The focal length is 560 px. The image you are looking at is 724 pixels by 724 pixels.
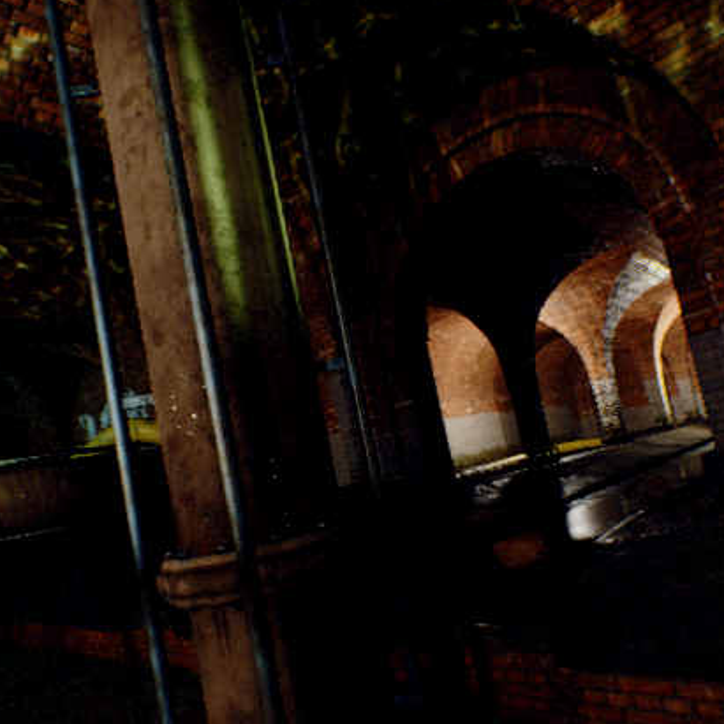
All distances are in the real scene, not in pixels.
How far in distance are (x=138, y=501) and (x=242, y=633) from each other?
110cm

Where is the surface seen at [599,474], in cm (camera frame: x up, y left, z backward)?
(-219, -446, -1052)

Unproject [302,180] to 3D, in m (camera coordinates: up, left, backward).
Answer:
(2.09, 0.73, -7.00)

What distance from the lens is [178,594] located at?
113 inches

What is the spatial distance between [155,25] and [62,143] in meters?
2.84

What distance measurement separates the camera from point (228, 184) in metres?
3.43

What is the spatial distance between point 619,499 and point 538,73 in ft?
17.4

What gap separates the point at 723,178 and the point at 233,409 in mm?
4626

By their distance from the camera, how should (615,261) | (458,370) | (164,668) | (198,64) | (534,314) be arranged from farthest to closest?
1. (458,370)
2. (615,261)
3. (534,314)
4. (198,64)
5. (164,668)

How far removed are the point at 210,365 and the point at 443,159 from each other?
16.7ft

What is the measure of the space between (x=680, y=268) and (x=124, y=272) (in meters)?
7.78

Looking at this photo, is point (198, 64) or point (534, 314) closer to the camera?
point (198, 64)

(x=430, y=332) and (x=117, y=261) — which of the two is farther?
(x=430, y=332)

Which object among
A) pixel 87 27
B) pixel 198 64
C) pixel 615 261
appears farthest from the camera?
pixel 615 261

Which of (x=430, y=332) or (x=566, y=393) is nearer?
(x=430, y=332)

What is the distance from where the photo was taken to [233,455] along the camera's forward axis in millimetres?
2758

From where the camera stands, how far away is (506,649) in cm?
404

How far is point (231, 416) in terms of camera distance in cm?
308

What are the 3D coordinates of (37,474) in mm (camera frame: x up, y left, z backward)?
(-1690, 4750, -7997)

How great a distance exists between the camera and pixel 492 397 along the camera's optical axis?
2081cm

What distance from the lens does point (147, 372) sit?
10.8 m

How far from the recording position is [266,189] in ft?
12.0

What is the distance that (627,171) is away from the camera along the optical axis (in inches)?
226
